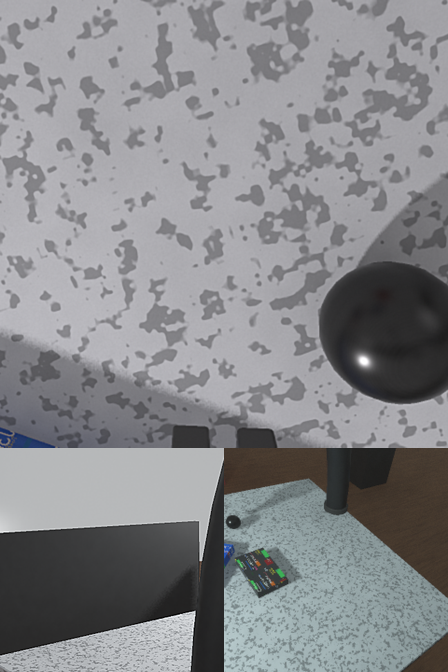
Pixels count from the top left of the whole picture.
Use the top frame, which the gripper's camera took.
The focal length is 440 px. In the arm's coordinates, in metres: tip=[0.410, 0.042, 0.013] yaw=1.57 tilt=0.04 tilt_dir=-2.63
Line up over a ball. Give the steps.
Ball: pixel (395, 332)
Spot straight below the gripper: (214, 326)
Error right in the image ~ 0.046 m
Error up in the image ~ 0.021 m
Image right, in the arm's axes = (cos(yaw), sin(yaw)) = (cos(1.57), sin(1.57)) = (0.001, 1.000)
Image up, in the arm's axes = (-sin(yaw), cos(yaw)) = (-1.000, 0.001)
Move = error right * image right + error up * image up = 0.046 * (0.001, 1.000) + 0.021 * (-1.000, 0.001) = (-0.021, 0.046) m
New position = tip + move = (0.410, 0.042) + (-0.021, 0.046) = (0.389, 0.088) m
Distance to move = sqrt((-0.021)**2 + 0.046**2) = 0.051 m
Lined up to begin with (within 0.02 m)? 0.051 >= 0.02, so no
